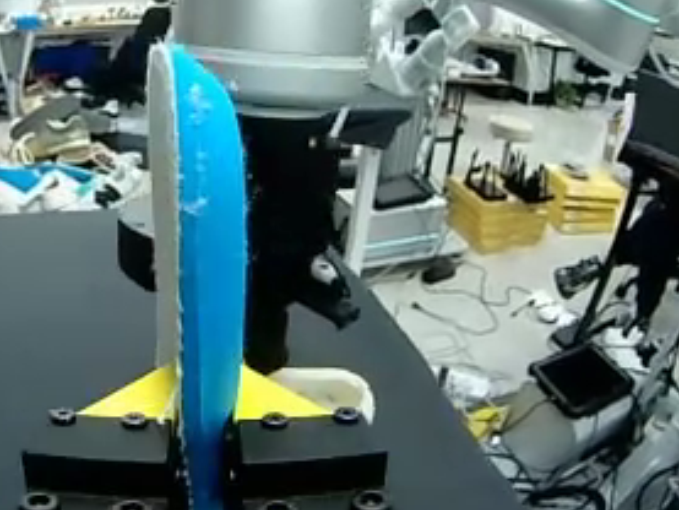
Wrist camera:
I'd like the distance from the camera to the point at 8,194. Somewhere near 3.8 ft.
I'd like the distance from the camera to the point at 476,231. Somewhere near 7.9 ft.
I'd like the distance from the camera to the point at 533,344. Somewhere near 6.1 ft.
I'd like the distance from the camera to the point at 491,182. Somewhere near 8.1 ft.
